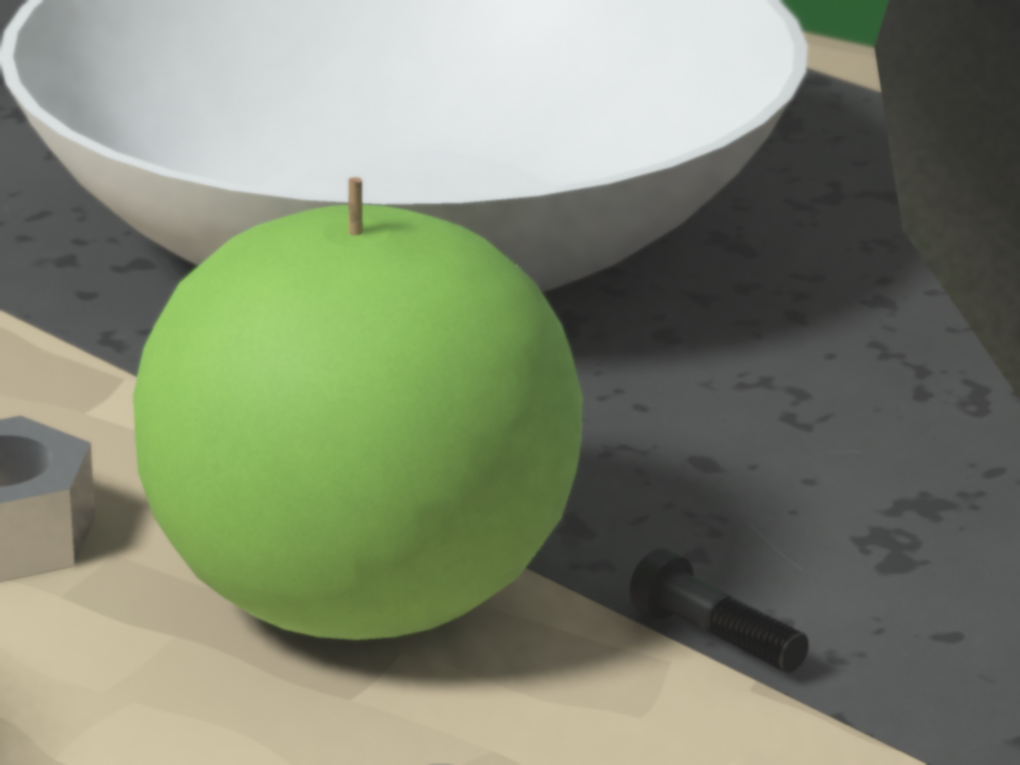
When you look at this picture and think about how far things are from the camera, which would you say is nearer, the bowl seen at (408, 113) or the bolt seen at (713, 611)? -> The bolt is nearer the lens.
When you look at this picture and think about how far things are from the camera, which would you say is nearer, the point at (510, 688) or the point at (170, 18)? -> The point at (510, 688) is nearer the lens.
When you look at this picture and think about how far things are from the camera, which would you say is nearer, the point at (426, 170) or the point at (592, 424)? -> The point at (592, 424) is nearer the lens.
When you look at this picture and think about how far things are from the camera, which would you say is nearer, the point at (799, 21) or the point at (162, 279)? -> The point at (162, 279) is nearer the lens.
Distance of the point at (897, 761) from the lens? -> Looks like 53.4 centimeters.
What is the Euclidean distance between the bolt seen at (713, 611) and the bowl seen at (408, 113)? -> That's roughly 24.1 centimeters.
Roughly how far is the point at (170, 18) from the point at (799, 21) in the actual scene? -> They're about 55.1 centimeters apart.
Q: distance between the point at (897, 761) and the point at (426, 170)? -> 25.6 centimeters
